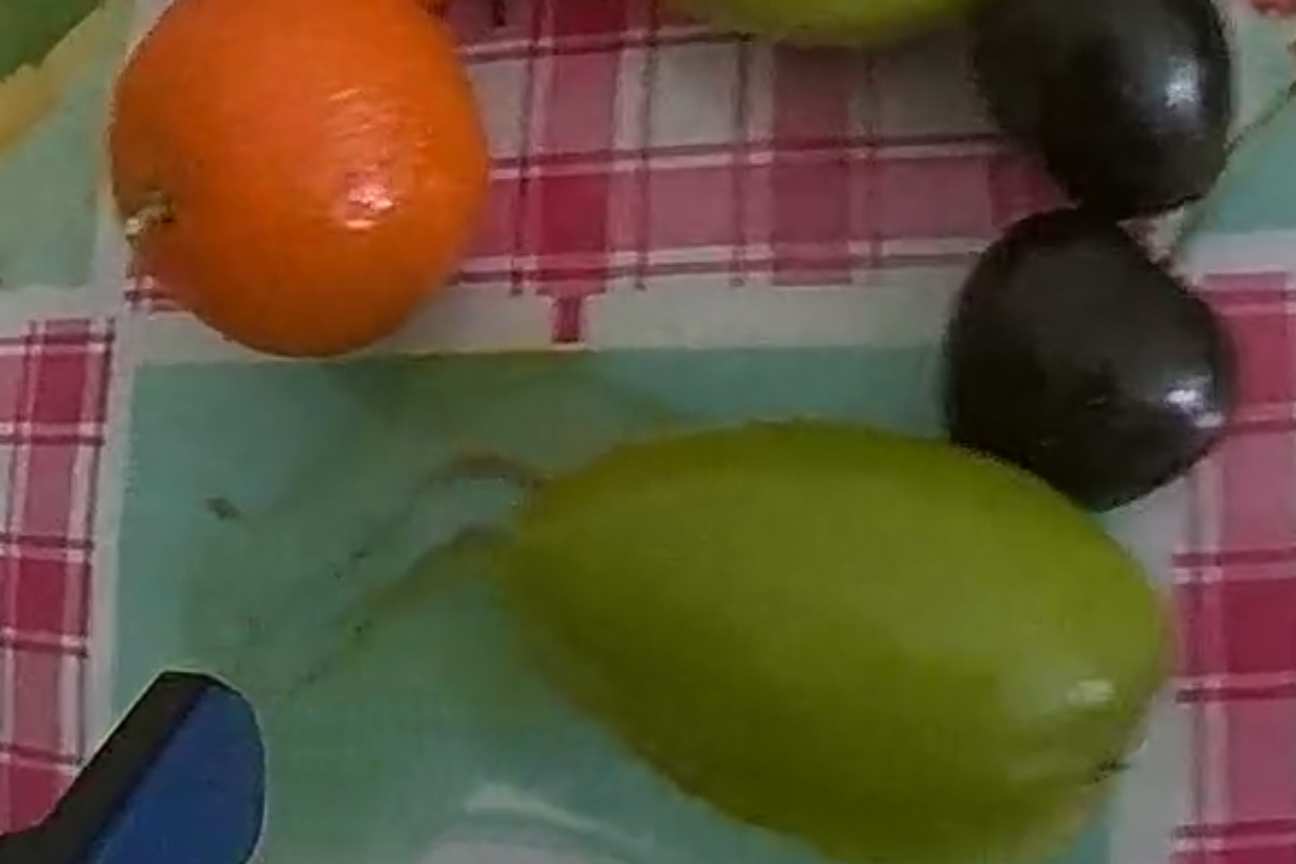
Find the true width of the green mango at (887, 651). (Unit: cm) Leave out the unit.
3.4
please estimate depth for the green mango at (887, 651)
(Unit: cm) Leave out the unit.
10.0
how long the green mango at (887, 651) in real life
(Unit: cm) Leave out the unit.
5.4
